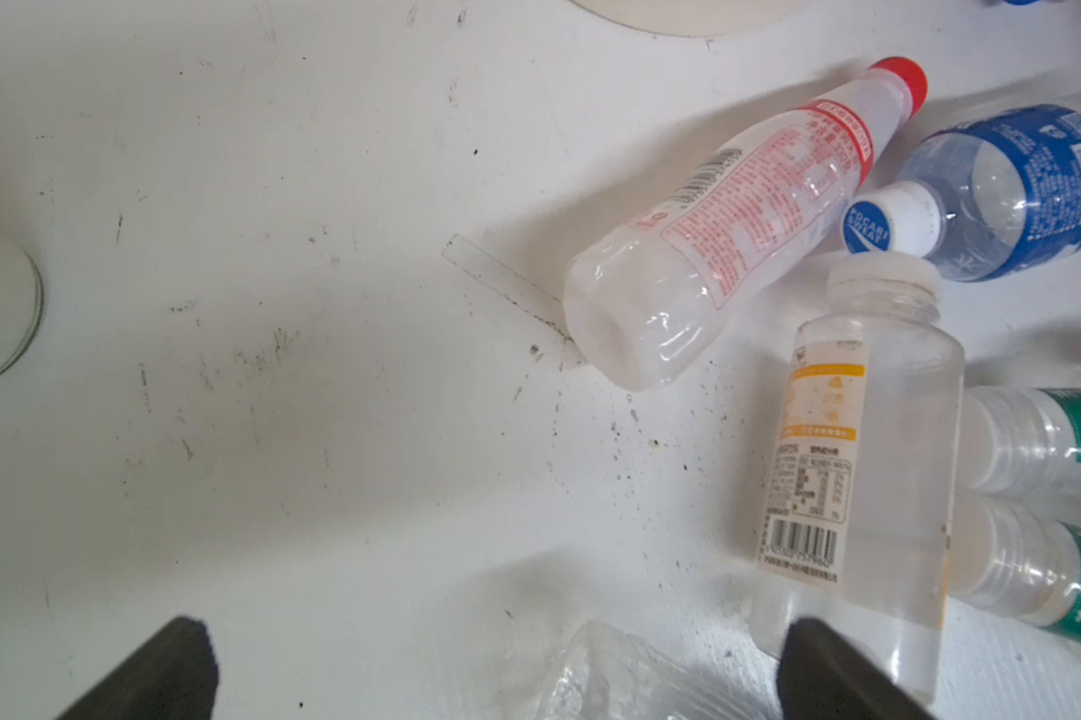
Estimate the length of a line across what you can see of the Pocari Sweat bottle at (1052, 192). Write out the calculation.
Physical span ≈ 5.8 cm
Edge pixels: (1026, 105), (1071, 252)
Span in the image = sqrt((1071 - 1026)^2 + (252 - 105)^2) = 154 px
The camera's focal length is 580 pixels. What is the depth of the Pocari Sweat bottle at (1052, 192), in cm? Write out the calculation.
Depth = focal length * physical span / span in the image = 580 * 5.8 / 154 = 21.8 cm
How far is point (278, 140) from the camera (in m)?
0.266
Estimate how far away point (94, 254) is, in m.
0.248
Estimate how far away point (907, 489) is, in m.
0.200
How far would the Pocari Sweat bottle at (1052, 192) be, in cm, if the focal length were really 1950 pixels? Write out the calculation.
Depth = focal length * physical span / span in the image = 1950 * 5.8 / 154 = 73.4 cm
